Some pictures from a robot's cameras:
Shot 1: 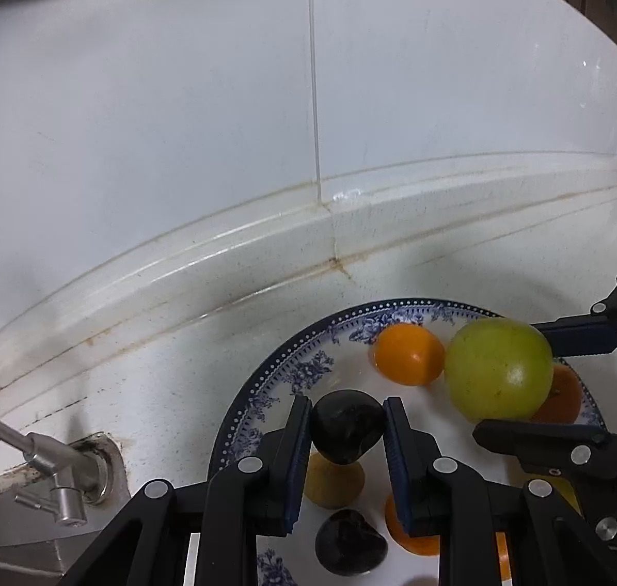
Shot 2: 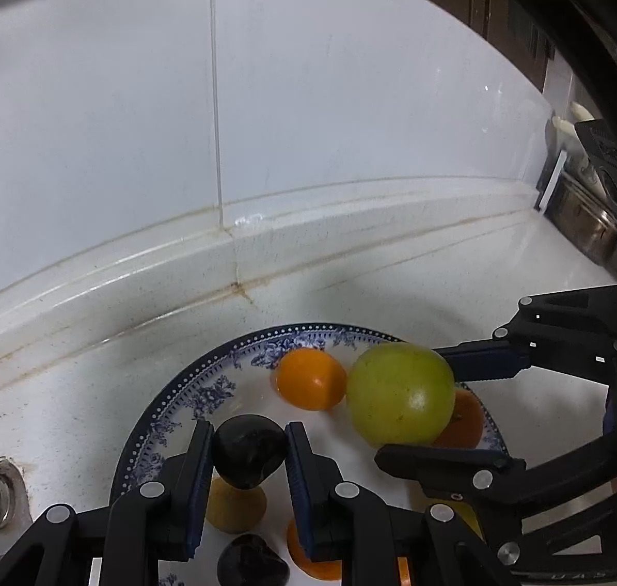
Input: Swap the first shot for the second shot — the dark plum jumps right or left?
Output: left
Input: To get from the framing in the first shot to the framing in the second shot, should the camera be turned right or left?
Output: right
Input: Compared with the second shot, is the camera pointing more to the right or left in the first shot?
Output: left
